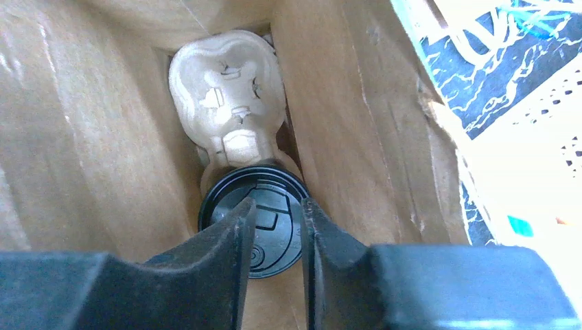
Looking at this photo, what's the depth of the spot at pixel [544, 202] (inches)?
14.5 in
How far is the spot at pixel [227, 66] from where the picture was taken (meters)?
0.236 m
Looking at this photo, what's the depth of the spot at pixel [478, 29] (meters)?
0.371 m
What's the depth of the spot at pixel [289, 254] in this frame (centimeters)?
21.7 cm
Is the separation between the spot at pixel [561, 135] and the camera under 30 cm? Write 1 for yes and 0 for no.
0
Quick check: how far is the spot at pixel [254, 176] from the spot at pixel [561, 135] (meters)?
0.468 m
